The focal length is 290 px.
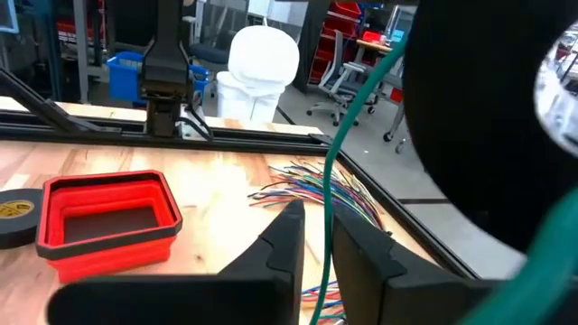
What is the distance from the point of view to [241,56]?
167.7 centimetres

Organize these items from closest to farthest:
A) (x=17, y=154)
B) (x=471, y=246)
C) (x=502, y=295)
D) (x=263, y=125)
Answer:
(x=502, y=295)
(x=17, y=154)
(x=263, y=125)
(x=471, y=246)

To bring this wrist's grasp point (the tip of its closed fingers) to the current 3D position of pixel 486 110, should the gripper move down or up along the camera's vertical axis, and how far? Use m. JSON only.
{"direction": "up", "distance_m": 0.028}

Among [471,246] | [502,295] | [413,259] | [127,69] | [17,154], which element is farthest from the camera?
[471,246]

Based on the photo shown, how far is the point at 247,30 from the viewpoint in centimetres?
163.8

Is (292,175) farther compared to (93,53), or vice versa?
(93,53)

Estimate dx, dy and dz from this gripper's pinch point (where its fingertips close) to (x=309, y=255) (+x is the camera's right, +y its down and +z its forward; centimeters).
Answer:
(1.3, 9.6, 25.8)

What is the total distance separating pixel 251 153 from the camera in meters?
0.585

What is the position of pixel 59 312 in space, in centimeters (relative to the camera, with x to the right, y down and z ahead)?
(-2.8, 1.8, 3.5)

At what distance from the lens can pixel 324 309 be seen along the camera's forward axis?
297mm

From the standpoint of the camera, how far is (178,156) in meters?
0.512

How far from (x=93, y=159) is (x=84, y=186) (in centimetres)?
14.6

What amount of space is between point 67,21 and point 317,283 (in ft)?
9.096

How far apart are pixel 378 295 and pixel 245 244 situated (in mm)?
314

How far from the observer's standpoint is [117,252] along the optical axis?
265mm

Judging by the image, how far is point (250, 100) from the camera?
6.236ft

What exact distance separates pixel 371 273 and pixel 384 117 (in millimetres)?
4261

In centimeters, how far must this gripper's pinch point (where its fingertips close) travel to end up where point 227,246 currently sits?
26.8

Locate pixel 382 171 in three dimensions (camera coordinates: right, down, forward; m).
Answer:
(0.824, 0.071, 2.622)

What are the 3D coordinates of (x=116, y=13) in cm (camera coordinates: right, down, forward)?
(-145.3, -125.6, 240.6)

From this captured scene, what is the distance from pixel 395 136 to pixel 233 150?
3.232m

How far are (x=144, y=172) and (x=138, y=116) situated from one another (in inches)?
12.21

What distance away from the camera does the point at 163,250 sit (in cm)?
29.7

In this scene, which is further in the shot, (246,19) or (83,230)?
(246,19)

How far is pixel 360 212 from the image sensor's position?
457mm

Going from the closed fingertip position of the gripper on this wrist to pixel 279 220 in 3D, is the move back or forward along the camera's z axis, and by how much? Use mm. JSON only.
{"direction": "back", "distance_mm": 23}

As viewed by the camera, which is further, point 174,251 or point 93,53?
point 93,53
